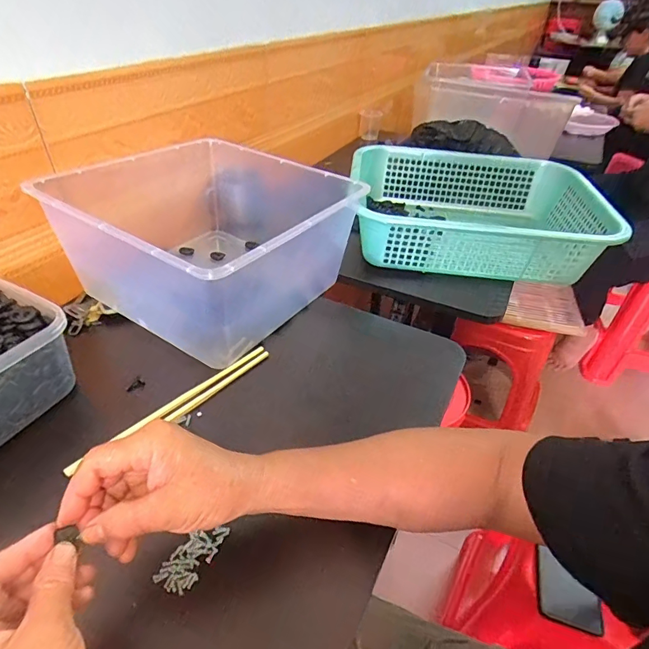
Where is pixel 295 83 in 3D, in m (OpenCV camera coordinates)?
(-0.072, -0.598, 1.072)

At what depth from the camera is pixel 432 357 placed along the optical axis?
521mm

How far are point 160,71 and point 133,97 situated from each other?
61mm

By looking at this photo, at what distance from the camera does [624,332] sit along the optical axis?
1.46 metres

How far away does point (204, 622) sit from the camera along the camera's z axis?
0.38 meters

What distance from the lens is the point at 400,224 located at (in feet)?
1.90

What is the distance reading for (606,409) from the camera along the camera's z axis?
161.3 centimetres

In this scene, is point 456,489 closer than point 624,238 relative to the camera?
Yes

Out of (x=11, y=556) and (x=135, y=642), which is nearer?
(x=11, y=556)

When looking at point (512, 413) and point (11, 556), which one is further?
point (512, 413)

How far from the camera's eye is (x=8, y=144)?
0.47 metres

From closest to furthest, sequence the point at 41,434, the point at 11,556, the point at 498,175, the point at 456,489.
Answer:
the point at 11,556
the point at 456,489
the point at 41,434
the point at 498,175

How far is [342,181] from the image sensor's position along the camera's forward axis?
1.931ft

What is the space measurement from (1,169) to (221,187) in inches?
12.49

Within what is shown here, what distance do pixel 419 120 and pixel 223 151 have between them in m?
0.85

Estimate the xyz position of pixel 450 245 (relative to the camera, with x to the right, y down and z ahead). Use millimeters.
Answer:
(176, -111, 604)

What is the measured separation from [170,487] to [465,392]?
817 millimetres

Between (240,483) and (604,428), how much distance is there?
5.871 feet

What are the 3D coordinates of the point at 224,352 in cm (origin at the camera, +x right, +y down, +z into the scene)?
(-10.9, 3.1, 47.1)

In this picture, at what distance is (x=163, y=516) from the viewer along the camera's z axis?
0.870 ft

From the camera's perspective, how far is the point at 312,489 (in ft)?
1.00

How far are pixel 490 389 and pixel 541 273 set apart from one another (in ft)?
3.01

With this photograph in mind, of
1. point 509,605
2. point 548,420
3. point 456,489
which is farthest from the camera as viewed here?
point 548,420
